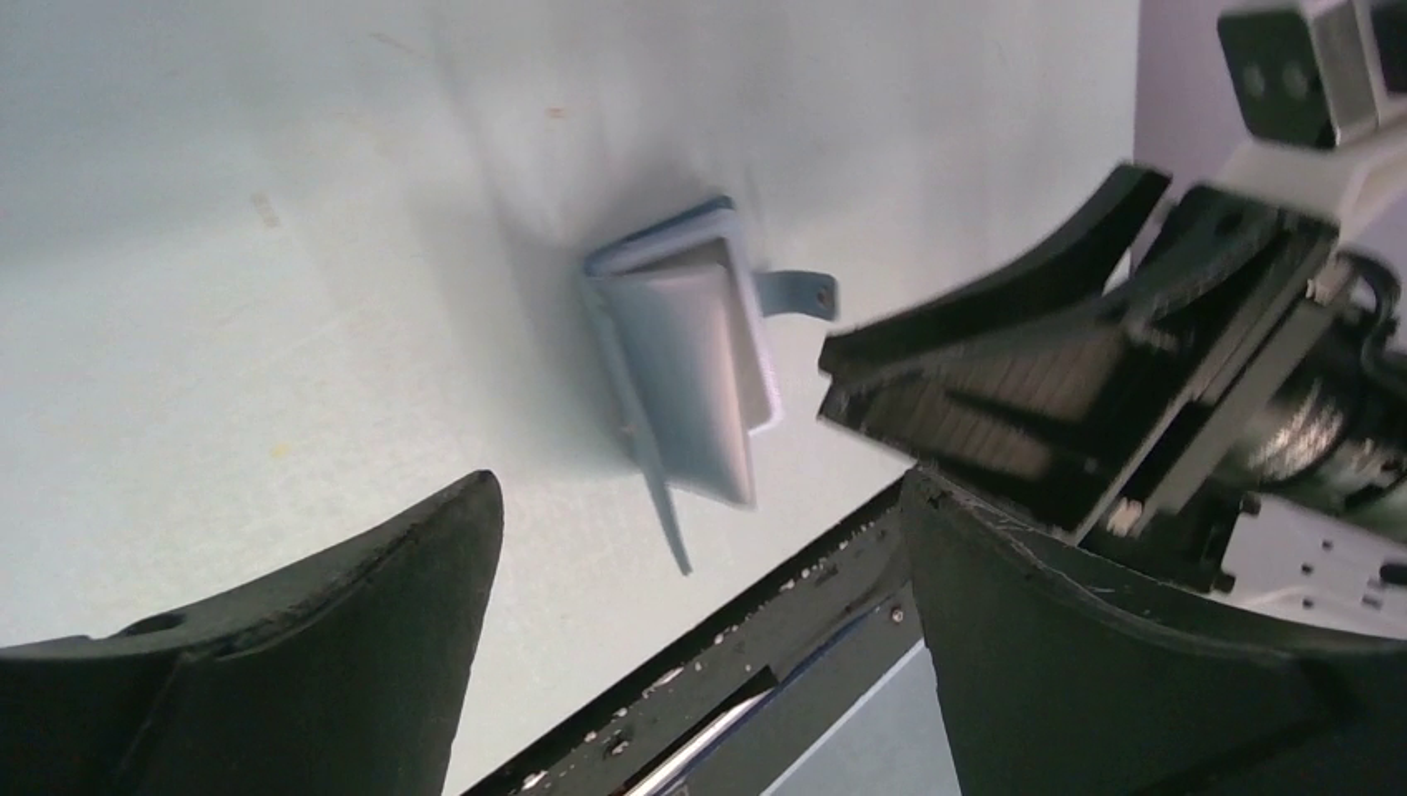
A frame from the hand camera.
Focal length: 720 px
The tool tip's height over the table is 144 mm.
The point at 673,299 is 28 mm above the table.
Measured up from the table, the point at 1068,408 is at 169 mm.
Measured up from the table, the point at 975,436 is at 150 mm.
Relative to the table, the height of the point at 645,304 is 22 mm.
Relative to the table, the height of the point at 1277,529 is 175 mm.
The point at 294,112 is 0 mm above the table.
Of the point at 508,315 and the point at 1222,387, the point at 508,315 is lower.
